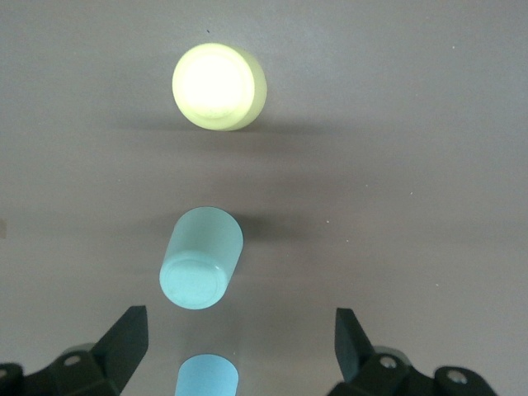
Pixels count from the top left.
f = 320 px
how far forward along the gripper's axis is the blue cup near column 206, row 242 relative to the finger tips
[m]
0.113 m
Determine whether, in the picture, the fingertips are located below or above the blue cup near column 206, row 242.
Below
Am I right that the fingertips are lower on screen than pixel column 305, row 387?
No
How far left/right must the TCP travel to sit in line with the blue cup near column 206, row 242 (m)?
Left 0.039 m
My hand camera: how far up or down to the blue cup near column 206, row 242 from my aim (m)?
Up 0.009 m
